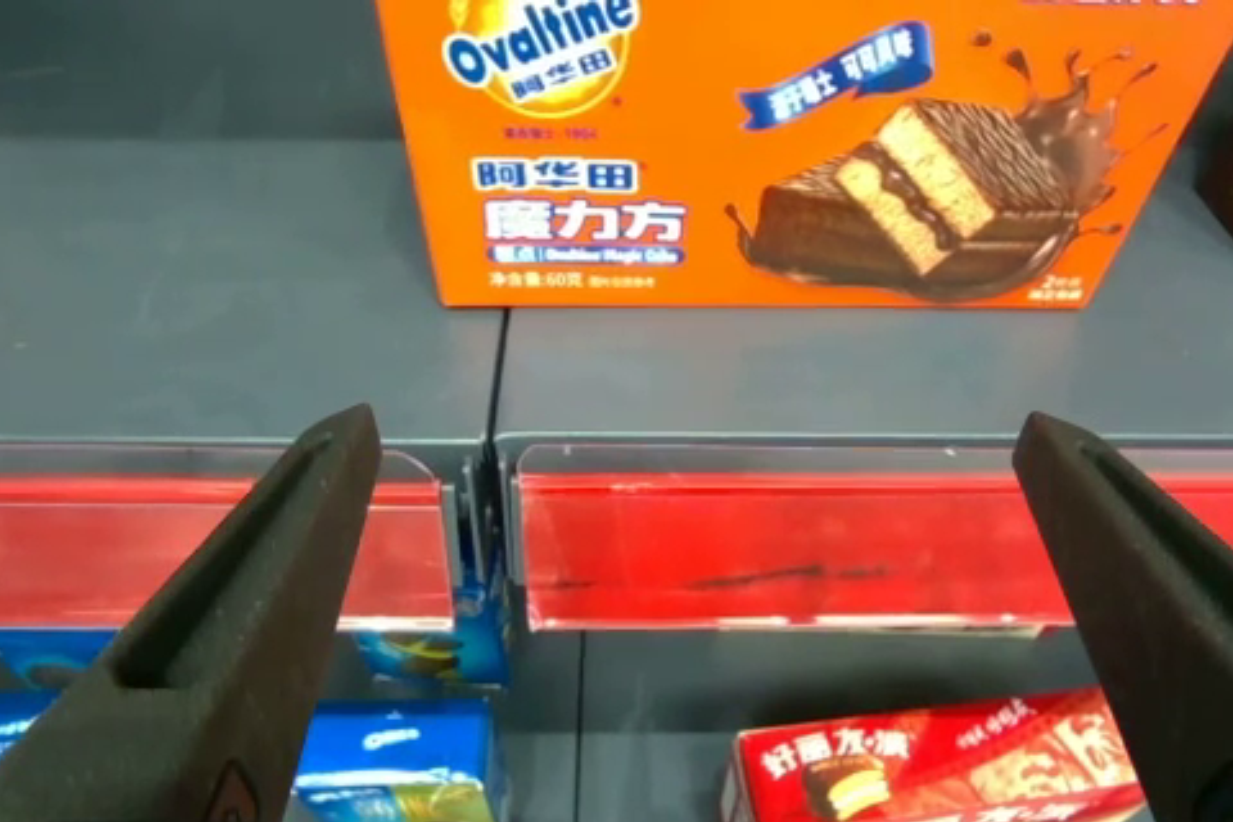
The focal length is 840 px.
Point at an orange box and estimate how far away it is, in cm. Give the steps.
Position in the image: (815, 142)
Opposite edges: (409, 154), (1172, 154)
Apparent size = 1172 − 409 = 763 px
True size ≈ 17.7 cm
Depth = focal length × true size / apparent size = 840 × 17.7 / 763 = 19.5 cm
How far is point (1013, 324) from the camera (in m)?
0.23
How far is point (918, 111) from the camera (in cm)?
18.7
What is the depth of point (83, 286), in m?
0.23
